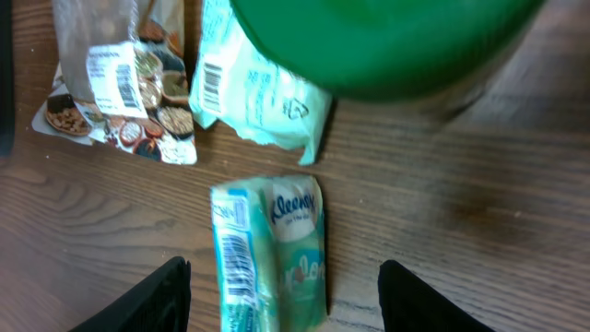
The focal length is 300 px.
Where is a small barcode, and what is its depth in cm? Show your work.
Position in the image: (238, 266)
Edges: (235, 234), (242, 303)
Span in the image = √((242 - 235)² + (303 - 234)²) = 69 px
Real span ≈ 2.8 cm
Distance = focal length × real span / span in the image = 300 × 2.8 / 69 = 12.2 cm
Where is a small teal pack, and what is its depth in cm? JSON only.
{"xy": [267, 208], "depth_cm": 11.3}
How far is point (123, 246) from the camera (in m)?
0.237
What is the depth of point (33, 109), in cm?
29.7
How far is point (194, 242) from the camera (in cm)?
19.7
